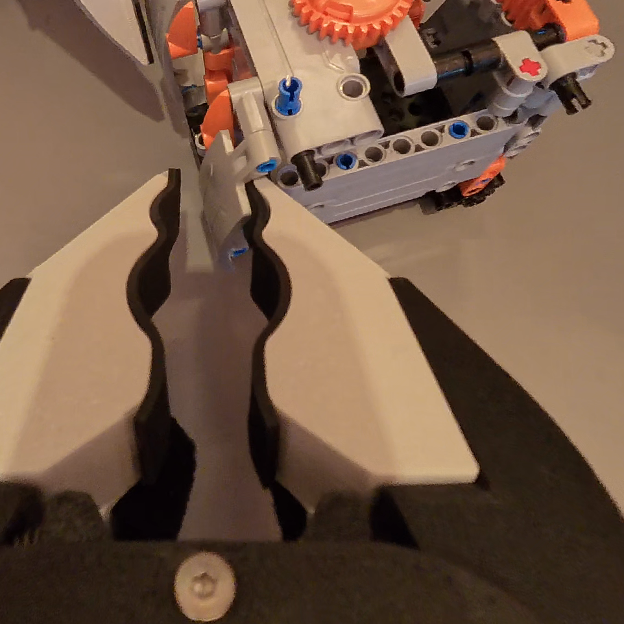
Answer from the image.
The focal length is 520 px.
Q: Guess how far point x=229, y=269 is from the lens. (in inches)
A: 8.1
Q: Guess how far point x=212, y=109 is from the lens. (in inches)
A: 4.8
Q: Guess how far point x=464, y=229 is from the lens. (in inches)
A: 8.6
Q: Guess how far point x=3, y=373 is from the lens. (in inches)
A: 2.8
Q: Guess how far point x=229, y=26 is from the lens. (in inches)
A: 5.0
Q: Guess how far point x=116, y=293 is from the lens. (in inches)
A: 3.4
Q: How far is point x=229, y=269 to point x=116, y=293 in inches?
A: 4.7
Q: What's the depth to point x=564, y=336 in inches?
A: 8.5
